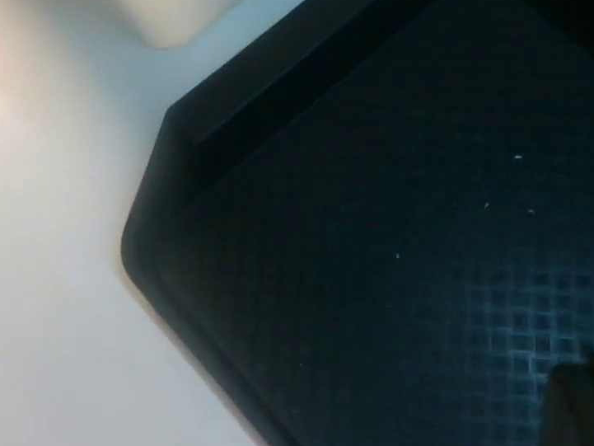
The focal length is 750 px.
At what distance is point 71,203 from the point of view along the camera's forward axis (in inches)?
16.20

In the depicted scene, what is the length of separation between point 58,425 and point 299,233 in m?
0.15

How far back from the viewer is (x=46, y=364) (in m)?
0.39

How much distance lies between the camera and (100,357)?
38.6cm

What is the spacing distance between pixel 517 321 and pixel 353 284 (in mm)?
84

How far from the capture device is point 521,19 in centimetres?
41.3

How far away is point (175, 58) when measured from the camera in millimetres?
430

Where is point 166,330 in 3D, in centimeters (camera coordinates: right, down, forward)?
(-6.7, 5.5, 38.7)

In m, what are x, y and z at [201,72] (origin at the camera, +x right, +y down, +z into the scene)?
(-0.054, -0.085, 0.426)

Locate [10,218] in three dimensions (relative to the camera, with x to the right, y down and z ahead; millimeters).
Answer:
(-155, -3, 413)

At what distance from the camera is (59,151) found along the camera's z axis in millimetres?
421

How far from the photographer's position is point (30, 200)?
1.359 feet

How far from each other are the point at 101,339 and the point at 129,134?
4.45 inches

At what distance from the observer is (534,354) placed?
0.36 metres

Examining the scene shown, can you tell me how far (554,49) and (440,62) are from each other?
0.06 m

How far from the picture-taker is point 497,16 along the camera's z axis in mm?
415

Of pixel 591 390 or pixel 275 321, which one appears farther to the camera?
pixel 275 321

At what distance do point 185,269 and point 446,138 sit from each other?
0.15 meters

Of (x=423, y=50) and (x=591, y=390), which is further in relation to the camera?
(x=423, y=50)
